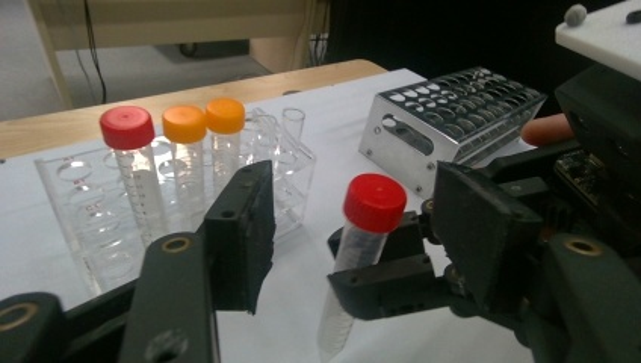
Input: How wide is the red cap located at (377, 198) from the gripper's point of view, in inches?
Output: 0.8in
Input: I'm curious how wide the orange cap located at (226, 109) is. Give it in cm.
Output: 1.9cm
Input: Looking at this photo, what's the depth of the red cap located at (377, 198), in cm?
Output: 11.2cm
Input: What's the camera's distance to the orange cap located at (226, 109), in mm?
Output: 175mm
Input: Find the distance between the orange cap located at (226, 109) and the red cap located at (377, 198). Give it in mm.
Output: 104mm
